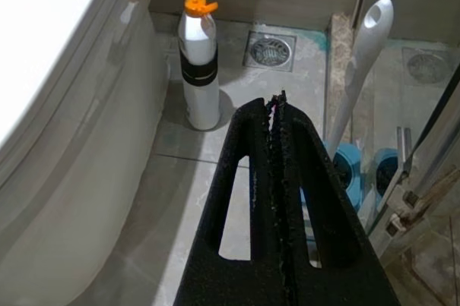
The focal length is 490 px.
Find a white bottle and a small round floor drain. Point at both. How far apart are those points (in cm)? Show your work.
White bottle: at (196, 28), depth: about 68.8 cm
Small round floor drain: at (270, 49), depth: about 97.3 cm
Gap in the image plane: about 13.6 cm
Depth gap = 97.3 - 68.8 = 28.5 cm
Straight-line distance = sqrt(gap in the image plane^2 + depth gap^2) = sqrt(13.6^2 + 28.5^2) = 31.6 cm
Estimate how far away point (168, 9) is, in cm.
100.5
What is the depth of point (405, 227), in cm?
47.5
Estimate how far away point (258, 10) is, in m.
0.983
